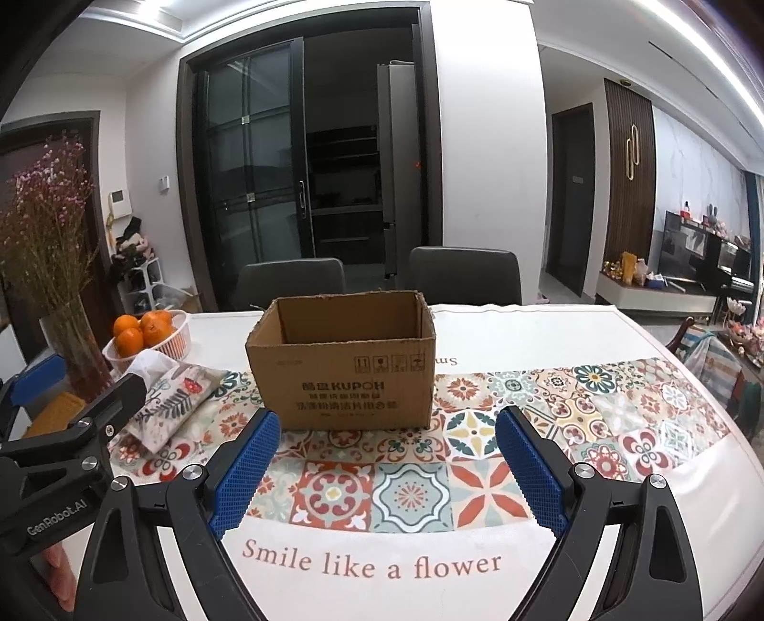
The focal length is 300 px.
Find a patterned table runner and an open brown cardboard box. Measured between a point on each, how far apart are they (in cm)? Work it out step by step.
Patterned table runner: pixel (429, 477), depth ~ 32.1 cm
Open brown cardboard box: pixel (342, 362), depth ~ 33.3 cm
Offset in the image plane ~ 17.5 cm
Depth offset = 33.3 - 32.1 = 1.2 cm
Distance = sqrt(offset in the image plane**2 + depth offset**2) = sqrt(17.5**2 + 1.2**2) = 17.5 cm
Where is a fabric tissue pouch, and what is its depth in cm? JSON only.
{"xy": [167, 406], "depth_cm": 36.1}
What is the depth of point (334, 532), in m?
0.259
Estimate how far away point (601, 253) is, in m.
2.158
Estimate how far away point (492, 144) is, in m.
1.203
